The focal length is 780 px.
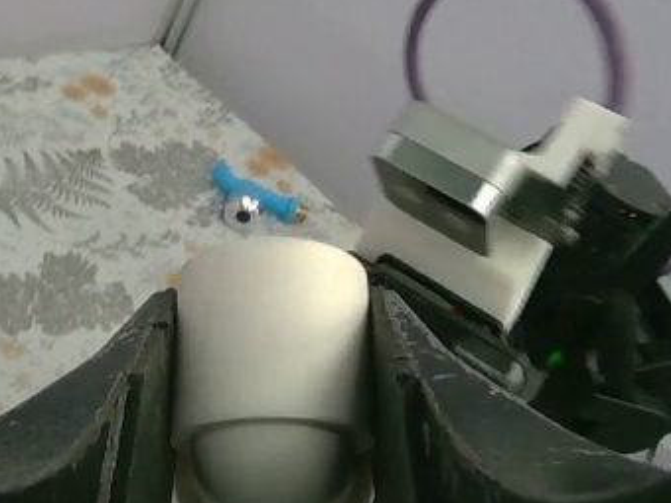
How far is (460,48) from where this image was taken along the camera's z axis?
2.761 feet

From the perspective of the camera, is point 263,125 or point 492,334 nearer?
point 492,334

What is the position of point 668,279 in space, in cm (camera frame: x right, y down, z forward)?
(15.7, 1.3, 37.7)

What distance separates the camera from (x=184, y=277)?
0.135 metres

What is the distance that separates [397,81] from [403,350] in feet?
2.648

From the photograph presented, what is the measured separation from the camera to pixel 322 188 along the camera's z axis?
3.217 feet

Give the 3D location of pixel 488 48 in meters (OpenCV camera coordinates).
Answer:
(0.163, -0.218, 0.827)

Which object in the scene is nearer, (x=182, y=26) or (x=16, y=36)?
(x=16, y=36)

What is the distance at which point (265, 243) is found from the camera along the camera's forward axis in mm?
129

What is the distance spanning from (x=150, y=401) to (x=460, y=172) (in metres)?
0.142

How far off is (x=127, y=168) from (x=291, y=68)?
0.923 ft

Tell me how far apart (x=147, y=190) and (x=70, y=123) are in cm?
11.2

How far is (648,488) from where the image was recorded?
0.138 ft

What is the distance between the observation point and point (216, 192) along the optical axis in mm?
812

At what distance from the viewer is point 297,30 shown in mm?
934

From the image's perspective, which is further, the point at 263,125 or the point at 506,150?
the point at 263,125

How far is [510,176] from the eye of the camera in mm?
223
